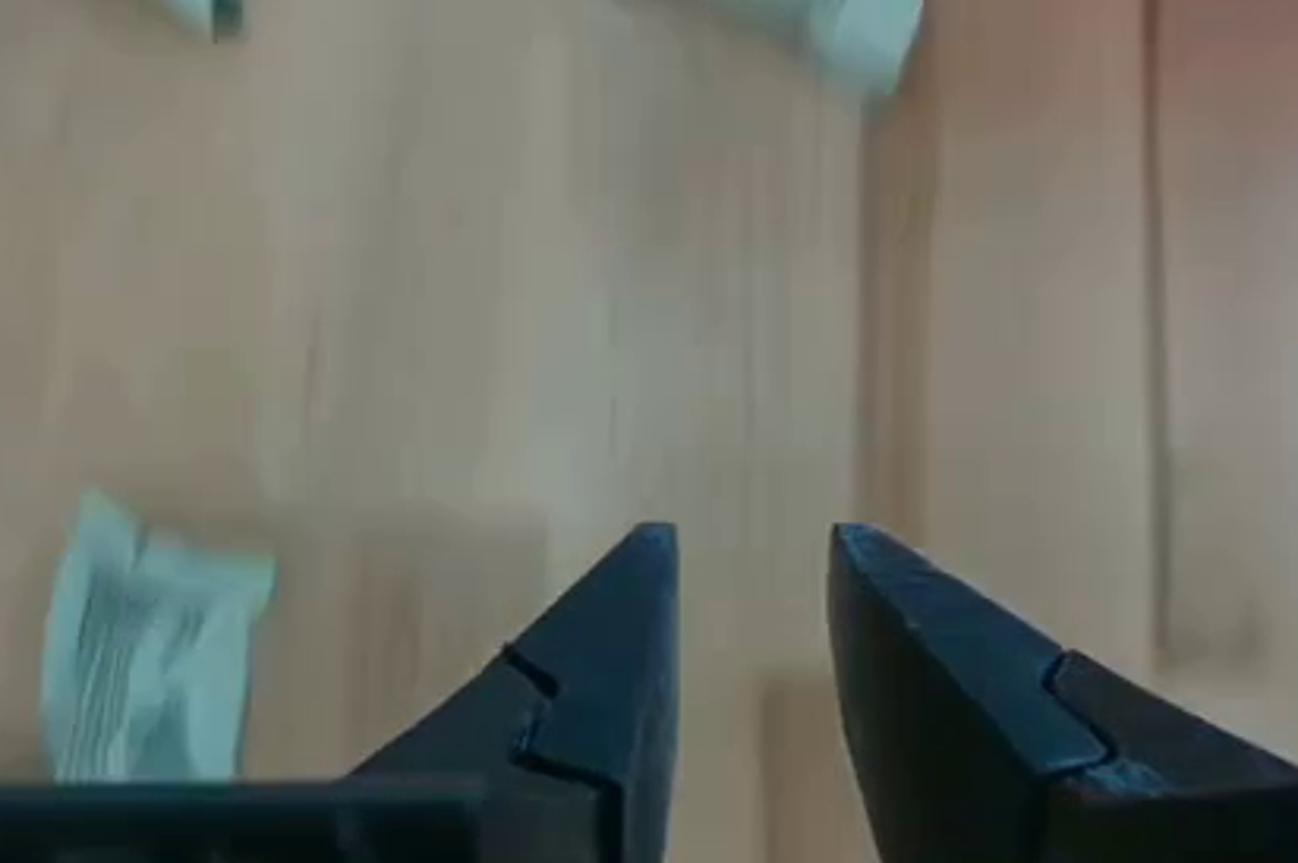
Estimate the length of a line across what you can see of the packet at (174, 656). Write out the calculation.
True span ≈ 2.9 cm
Endpoints: (46, 629), (249, 673)
Span in the image = √((249 − 46)² + (673 − 629)²) = 208 px
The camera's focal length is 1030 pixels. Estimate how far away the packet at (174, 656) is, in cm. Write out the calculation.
Depth = focal length × true span / span in the image = 1030 × 2.9 / 208 = 14.4 cm
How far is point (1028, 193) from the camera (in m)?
0.150
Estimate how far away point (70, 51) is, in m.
0.151
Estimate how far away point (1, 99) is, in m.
0.150
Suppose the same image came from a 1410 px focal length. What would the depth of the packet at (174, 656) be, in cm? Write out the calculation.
Depth = focal length × true span / span in the image = 1410 × 2.9 / 208 = 19.7 cm
